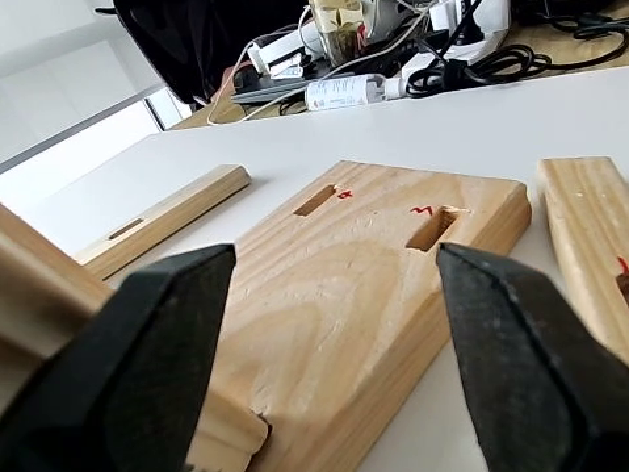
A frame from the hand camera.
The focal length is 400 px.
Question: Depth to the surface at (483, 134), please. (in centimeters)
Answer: Depth: 31.2 cm.

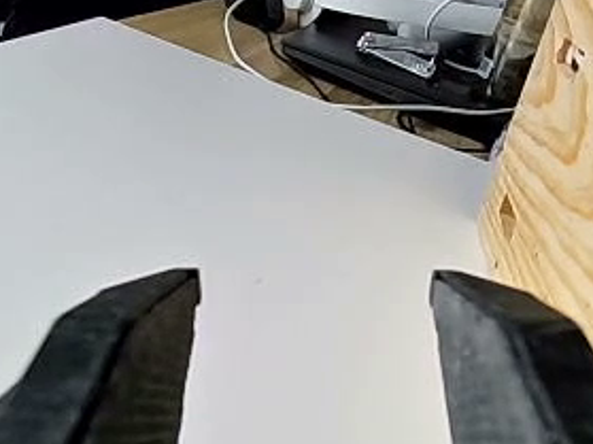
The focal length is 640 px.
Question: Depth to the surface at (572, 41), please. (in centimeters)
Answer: Depth: 32.5 cm.

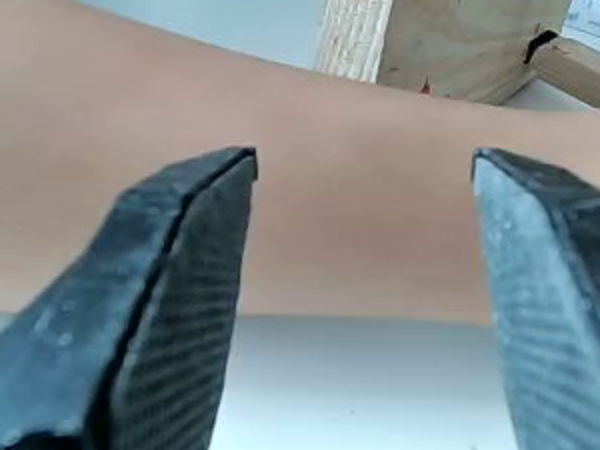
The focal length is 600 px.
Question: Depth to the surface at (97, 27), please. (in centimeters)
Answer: Depth: 14.2 cm.

